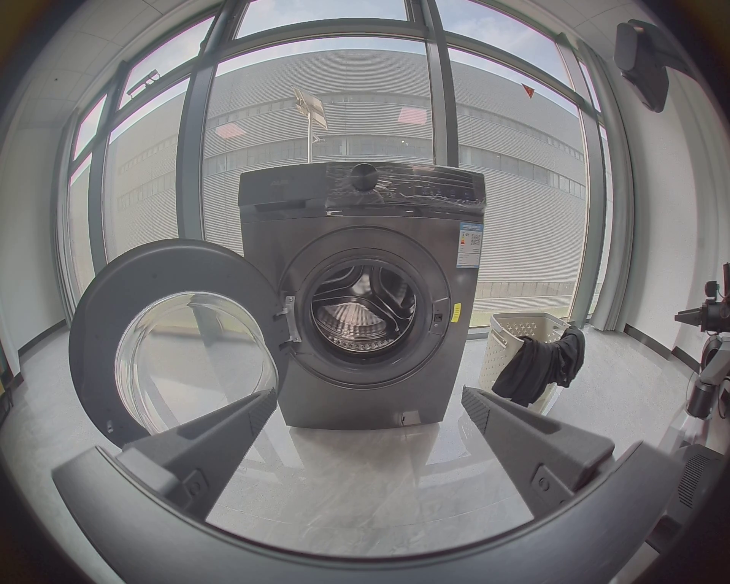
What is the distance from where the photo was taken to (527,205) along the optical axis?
3.317 feet

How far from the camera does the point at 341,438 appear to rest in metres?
0.601

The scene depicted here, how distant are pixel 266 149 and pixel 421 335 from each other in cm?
120.7

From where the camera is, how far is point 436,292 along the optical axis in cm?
47.4

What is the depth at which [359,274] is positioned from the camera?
485 millimetres

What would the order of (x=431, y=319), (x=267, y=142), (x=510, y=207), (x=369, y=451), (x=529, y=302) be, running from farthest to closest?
1. (x=529, y=302)
2. (x=510, y=207)
3. (x=267, y=142)
4. (x=369, y=451)
5. (x=431, y=319)

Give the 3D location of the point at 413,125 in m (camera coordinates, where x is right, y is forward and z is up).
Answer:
(0.269, 0.867, 0.910)

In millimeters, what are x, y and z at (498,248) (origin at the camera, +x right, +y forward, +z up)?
(861, 1103, 277)

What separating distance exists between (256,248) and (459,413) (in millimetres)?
910

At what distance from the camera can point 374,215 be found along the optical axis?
1.329 ft

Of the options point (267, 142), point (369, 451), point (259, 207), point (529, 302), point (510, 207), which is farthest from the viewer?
point (529, 302)

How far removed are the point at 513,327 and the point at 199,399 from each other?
151.1 centimetres

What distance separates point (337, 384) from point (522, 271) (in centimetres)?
140.0

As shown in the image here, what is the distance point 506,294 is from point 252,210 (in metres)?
1.511

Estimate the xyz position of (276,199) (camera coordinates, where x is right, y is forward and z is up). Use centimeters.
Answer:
(-19.0, 38.1, 20.0)

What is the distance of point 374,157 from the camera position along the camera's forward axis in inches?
36.38

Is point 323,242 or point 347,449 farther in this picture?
point 347,449

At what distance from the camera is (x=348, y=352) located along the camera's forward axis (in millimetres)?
569

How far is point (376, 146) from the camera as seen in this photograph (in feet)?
2.965

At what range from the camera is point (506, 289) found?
47.08 inches

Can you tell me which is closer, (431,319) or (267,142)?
(431,319)

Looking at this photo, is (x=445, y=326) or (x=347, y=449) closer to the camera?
(x=445, y=326)

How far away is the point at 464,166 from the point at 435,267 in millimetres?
912
